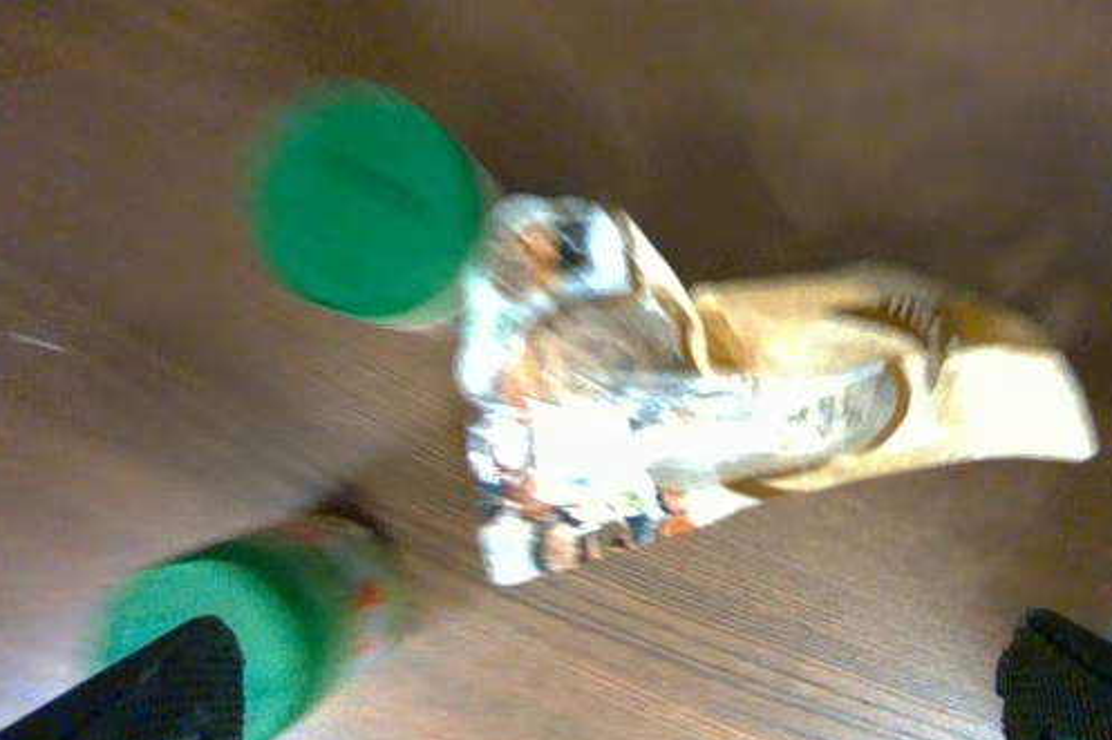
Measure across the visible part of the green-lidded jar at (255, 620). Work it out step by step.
True size ≈ 6.0 cm
Edges: (200, 551), (319, 699)
Size in the image = √((319 − 200)² + (699 − 551)²) = 190 px
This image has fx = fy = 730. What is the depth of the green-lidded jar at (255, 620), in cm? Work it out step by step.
Depth = focal length × true size ÷ size in the image = 730 × 6.0 ÷ 190 = 23.1 cm
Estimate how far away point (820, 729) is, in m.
0.291
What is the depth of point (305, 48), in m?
0.299
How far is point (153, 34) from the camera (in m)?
0.303
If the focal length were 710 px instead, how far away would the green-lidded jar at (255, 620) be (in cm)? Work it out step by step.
Depth = focal length × true size ÷ size in the image = 710 × 6.0 ÷ 190 = 22.4 cm
